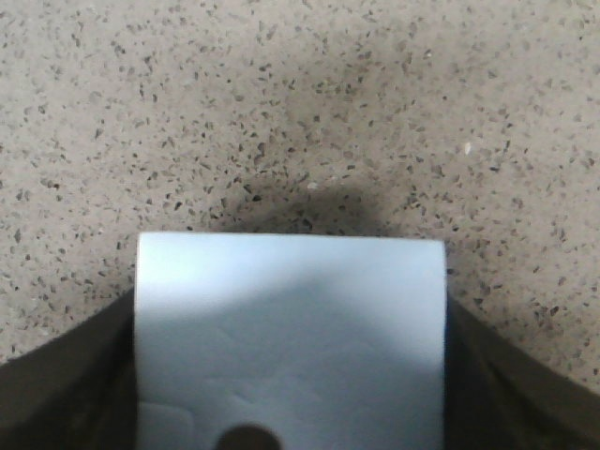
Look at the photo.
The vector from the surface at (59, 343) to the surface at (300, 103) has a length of 10 centimetres.
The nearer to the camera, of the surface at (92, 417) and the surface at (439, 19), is the surface at (92, 417).
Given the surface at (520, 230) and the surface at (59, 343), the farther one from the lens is the surface at (520, 230).
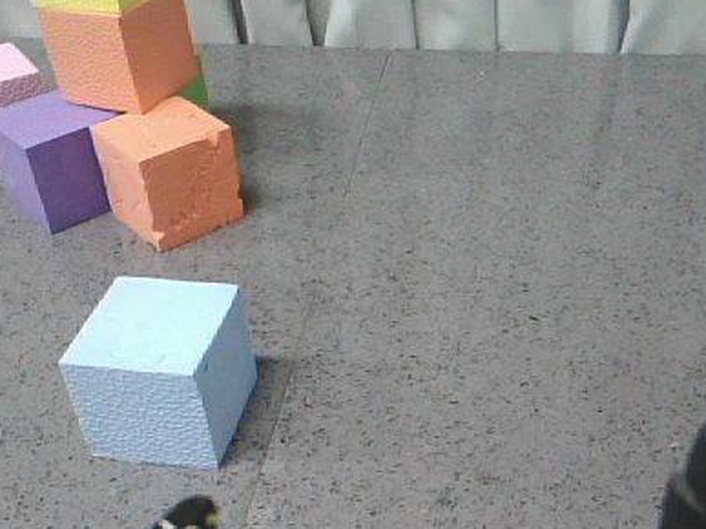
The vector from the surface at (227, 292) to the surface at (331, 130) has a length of 28 centimetres.
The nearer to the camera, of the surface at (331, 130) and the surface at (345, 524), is the surface at (345, 524).
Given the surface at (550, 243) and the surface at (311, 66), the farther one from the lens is the surface at (311, 66).
